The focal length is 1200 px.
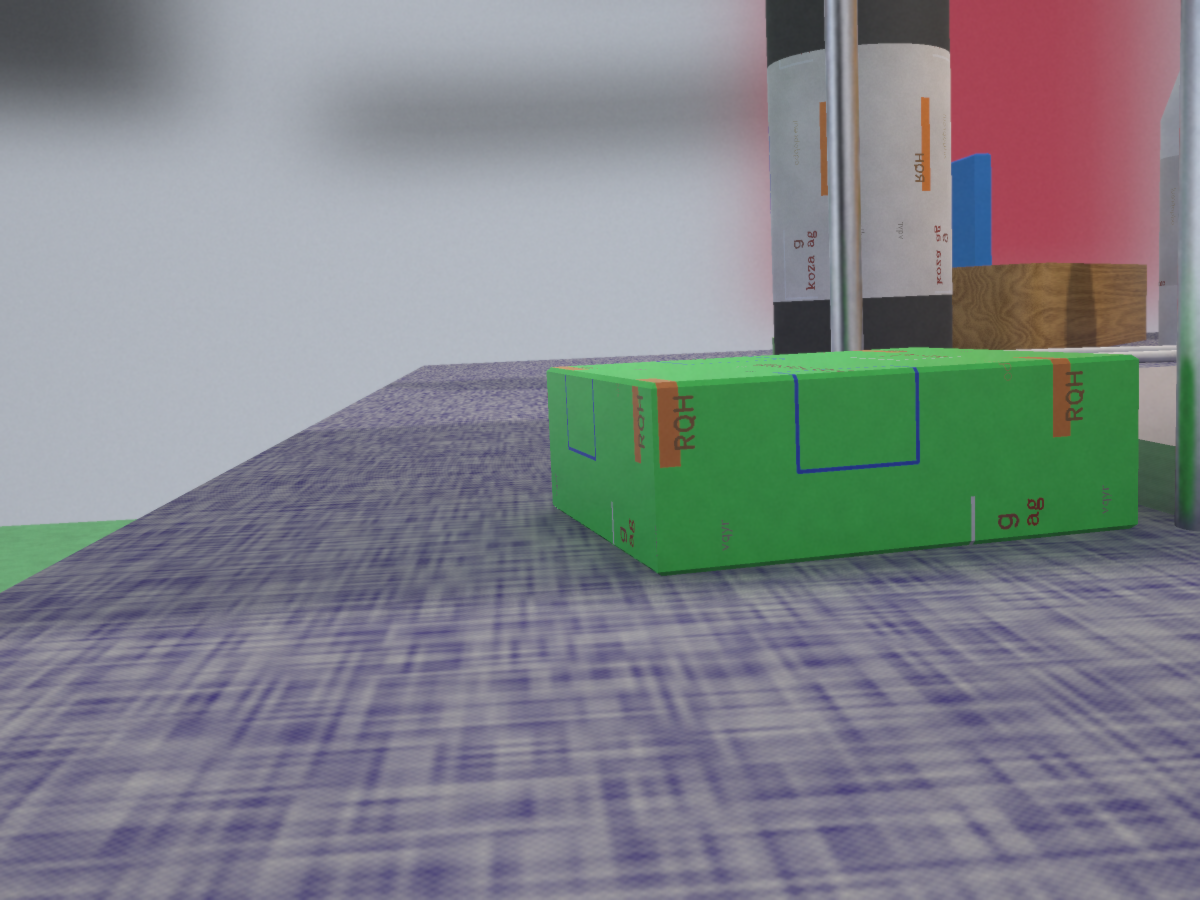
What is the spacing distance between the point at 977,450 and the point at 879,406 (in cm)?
1.8

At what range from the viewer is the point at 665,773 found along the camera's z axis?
0.101 meters

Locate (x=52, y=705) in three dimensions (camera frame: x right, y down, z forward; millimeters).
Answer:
(-58, 27, 127)

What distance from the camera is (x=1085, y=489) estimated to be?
193 mm

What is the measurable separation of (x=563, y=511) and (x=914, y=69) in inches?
15.85

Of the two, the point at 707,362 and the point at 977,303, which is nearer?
the point at 707,362

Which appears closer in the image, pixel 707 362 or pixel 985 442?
pixel 985 442

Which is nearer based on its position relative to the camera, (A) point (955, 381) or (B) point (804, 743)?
(B) point (804, 743)

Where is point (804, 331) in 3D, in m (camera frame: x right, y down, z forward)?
(0.099, -0.057, 0.581)

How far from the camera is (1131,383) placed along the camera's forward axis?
193 millimetres

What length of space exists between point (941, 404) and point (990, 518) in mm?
20

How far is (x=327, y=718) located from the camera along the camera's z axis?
0.391ft

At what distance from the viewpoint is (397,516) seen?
9.47 inches

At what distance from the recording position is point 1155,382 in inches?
13.61

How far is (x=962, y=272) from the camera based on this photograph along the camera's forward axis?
741 millimetres

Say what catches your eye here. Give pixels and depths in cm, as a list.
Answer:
- box (843,452): 18.1 cm

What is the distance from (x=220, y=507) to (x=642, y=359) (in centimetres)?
70.8

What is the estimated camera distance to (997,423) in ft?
0.614
